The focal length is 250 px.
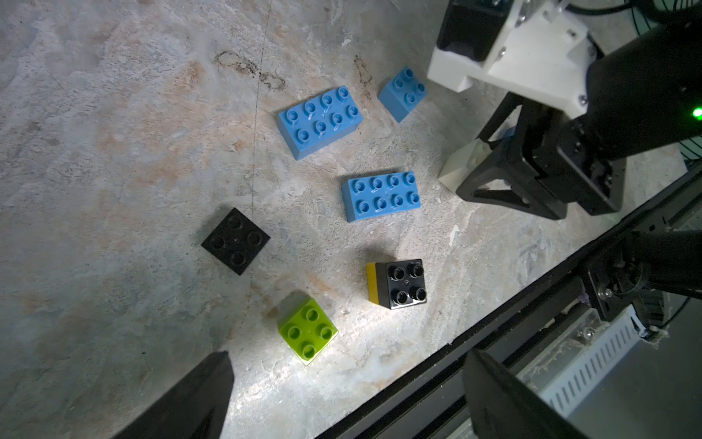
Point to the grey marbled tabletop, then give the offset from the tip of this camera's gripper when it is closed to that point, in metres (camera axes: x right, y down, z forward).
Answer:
(113, 151), offset (-0.160, -0.097, 0.073)

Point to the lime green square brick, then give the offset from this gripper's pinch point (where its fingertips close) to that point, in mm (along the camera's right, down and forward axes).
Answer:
(308,333), offset (-27, 22, 79)

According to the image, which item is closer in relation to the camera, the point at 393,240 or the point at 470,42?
the point at 470,42

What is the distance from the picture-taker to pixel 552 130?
15.1cm

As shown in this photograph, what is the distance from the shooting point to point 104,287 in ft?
0.52

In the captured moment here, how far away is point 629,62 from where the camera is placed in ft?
0.44

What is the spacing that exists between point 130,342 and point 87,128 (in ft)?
0.45

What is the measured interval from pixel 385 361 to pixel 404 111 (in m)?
0.21

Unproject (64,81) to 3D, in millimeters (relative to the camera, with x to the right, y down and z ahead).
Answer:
(-190, -90, 165)

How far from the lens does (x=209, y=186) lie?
0.604ft

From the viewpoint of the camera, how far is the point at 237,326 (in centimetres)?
17.8

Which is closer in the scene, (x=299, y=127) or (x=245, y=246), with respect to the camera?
(x=245, y=246)

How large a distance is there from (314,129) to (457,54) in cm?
10.6

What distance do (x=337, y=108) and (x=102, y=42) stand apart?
17.1 centimetres

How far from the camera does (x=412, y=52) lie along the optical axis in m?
0.26

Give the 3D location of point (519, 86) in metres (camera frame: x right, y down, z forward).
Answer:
(0.104, -0.077, 0.148)

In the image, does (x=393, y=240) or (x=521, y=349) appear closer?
(x=393, y=240)

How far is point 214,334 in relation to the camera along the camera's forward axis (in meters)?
0.17

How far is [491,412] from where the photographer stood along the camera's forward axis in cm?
7.9

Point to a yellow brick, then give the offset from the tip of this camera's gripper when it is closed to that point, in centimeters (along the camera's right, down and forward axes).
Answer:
(373, 283), offset (2.2, -0.4, 10.6)
